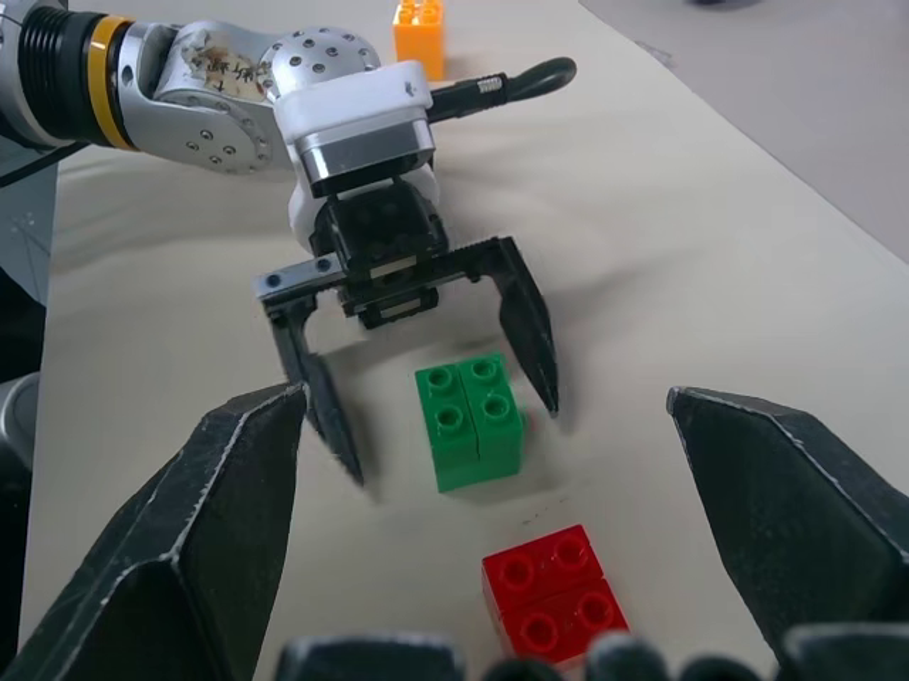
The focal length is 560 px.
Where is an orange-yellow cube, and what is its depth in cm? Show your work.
Location: (418, 36)
Edge pixels: (395, 40), (442, 40)
Size in pixels = 442 - 395 = 47 px
Actual size ~ 3.0 cm
Depth = focal length * actual size / size in pixels = 560 * 3.0 / 47 = 35.7 cm
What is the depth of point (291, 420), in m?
0.09
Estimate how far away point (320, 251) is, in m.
0.22
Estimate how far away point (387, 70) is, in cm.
18.5
